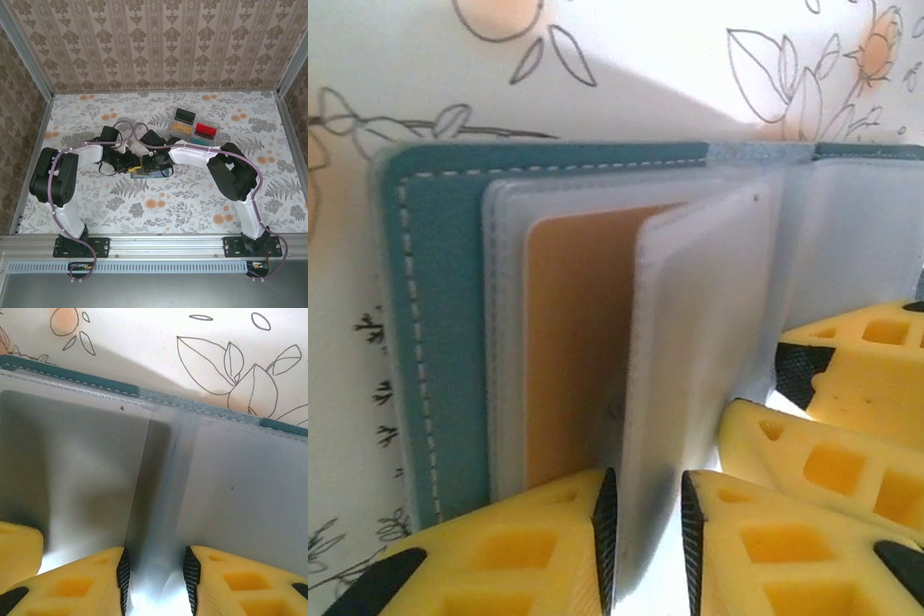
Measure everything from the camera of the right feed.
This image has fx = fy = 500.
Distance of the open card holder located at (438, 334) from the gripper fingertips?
Approx. 5.0 cm.
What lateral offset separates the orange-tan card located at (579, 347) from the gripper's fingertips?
Left by 1.1 cm.
